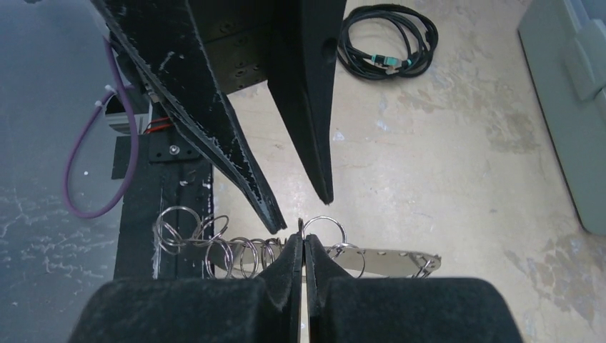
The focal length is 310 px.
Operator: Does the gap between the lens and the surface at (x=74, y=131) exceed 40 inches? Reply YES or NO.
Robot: NO.
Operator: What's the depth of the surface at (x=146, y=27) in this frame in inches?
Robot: Approximately 3.3 inches.
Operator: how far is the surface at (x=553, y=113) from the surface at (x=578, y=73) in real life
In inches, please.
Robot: The distance is about 2.7 inches.
